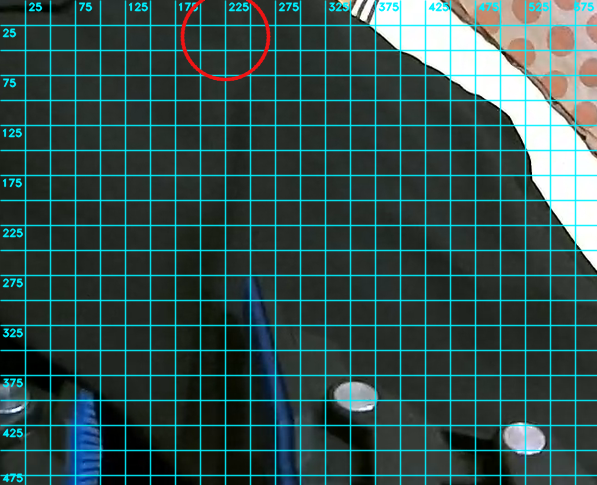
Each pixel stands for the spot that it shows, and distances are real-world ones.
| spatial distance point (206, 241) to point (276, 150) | 2.0 inches |
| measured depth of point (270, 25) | 7.8 inches |
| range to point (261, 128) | 6.7 inches |
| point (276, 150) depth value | 6.7 inches |
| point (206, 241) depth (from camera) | 5.2 inches |
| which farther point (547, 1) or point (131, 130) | Point (547, 1) |
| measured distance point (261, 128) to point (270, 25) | 2.1 inches |
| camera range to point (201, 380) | 4.5 inches |
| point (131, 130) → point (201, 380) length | 2.5 inches |
